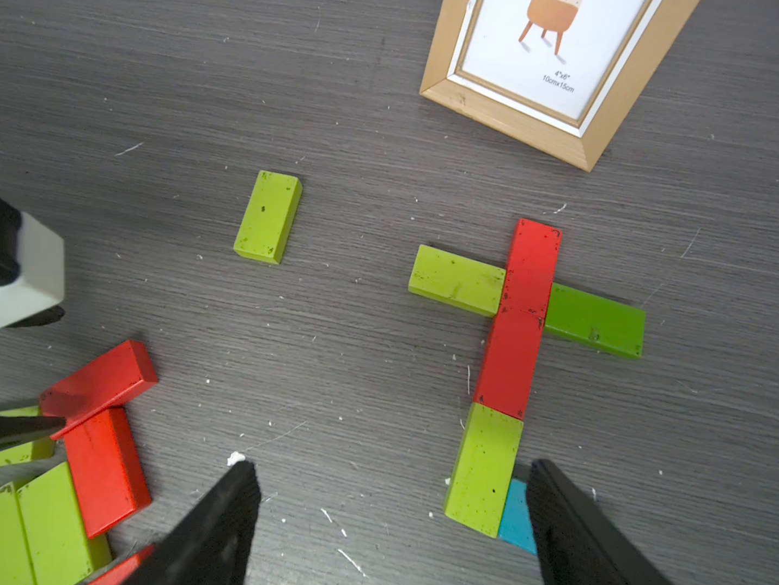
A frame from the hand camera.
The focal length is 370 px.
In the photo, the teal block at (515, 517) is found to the right of the gripper.
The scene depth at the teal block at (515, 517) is 7.8 in.
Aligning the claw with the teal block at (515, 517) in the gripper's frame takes 2.5 in right and 4.5 in down.
